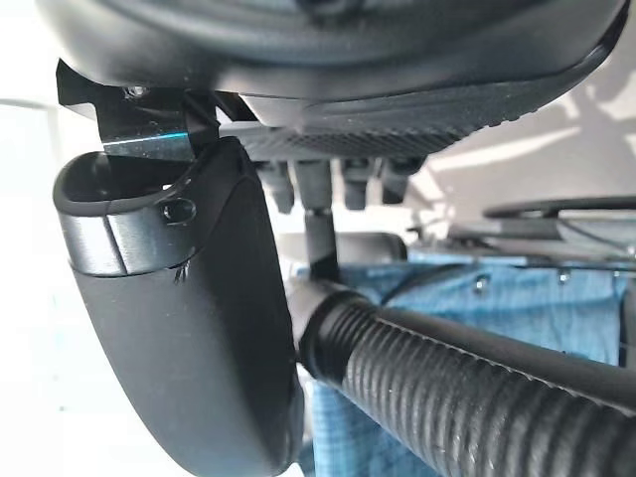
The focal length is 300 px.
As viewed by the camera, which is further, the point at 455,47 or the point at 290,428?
the point at 290,428

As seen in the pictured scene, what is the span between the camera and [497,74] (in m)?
0.055

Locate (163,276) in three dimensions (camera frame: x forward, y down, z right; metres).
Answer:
(0.061, 0.006, -0.031)

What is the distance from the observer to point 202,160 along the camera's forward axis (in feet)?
0.204

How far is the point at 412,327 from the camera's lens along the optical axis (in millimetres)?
101

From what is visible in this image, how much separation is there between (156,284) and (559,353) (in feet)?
0.322

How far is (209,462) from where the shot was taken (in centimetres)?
8.4

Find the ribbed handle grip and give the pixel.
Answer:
(447, 388)

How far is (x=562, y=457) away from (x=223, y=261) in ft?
0.271

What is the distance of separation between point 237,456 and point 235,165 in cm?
8.0

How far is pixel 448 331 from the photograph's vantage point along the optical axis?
9.5cm

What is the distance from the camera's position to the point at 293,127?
0.242 ft

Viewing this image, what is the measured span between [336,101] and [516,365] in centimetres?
7.7

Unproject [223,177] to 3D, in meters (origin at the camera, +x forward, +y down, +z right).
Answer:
(0.066, -0.016, -0.021)

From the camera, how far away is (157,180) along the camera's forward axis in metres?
0.060

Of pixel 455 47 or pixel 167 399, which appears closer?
pixel 455 47

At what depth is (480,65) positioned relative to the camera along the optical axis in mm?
52

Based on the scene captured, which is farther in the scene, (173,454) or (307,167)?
(307,167)
